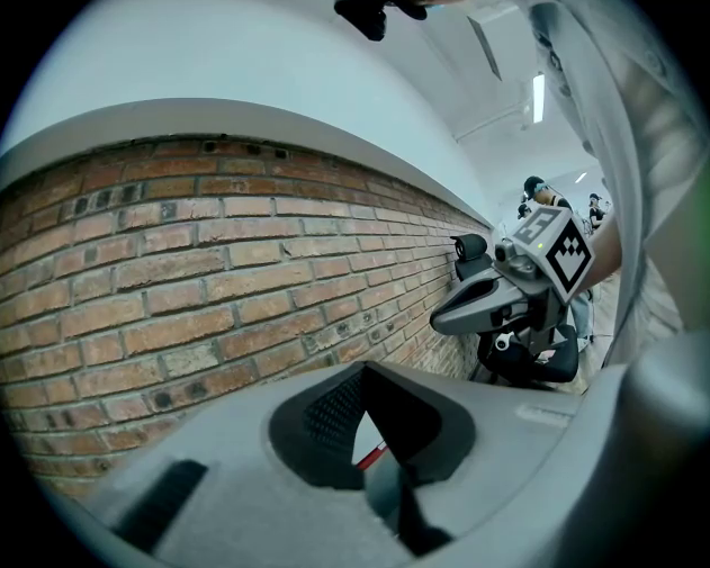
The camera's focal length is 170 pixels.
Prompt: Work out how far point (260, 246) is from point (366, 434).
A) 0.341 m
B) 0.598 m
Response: B) 0.598 m

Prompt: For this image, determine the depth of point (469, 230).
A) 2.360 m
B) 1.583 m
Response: B) 1.583 m

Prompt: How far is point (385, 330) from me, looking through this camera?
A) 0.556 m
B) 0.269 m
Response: A) 0.556 m

